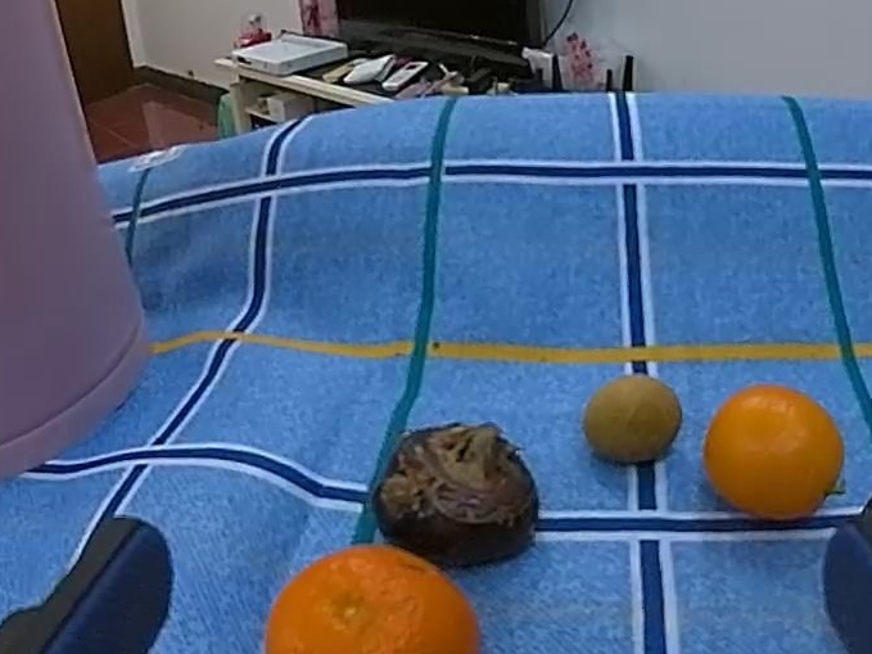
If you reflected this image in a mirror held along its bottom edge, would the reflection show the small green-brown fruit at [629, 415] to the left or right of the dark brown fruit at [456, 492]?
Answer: right
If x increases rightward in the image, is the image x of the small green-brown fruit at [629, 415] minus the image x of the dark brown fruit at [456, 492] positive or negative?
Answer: positive
